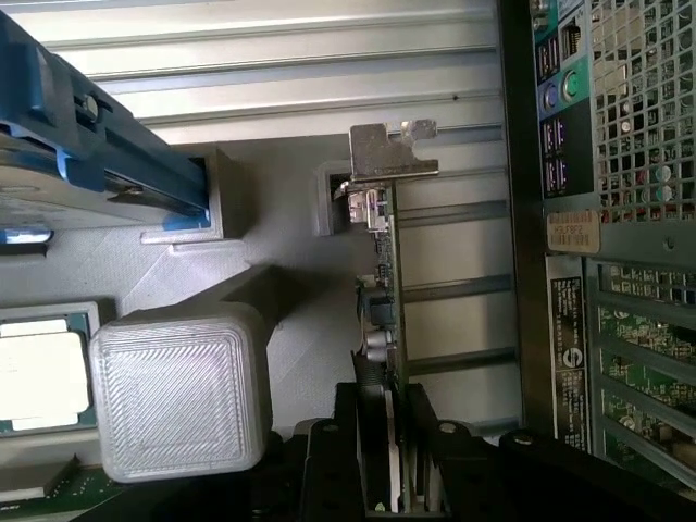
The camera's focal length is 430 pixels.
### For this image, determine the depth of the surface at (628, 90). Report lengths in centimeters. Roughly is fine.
Somewhere near 15 centimeters.

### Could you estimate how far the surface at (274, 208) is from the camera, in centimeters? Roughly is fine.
The camera is 21 centimeters from the surface at (274, 208).

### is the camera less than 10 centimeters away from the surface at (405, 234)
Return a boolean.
False

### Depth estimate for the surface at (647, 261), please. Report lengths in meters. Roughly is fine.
About 0.15 meters.

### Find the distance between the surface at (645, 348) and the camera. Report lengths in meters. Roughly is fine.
Somewhere near 0.18 meters.

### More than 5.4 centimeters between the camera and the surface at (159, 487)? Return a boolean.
True

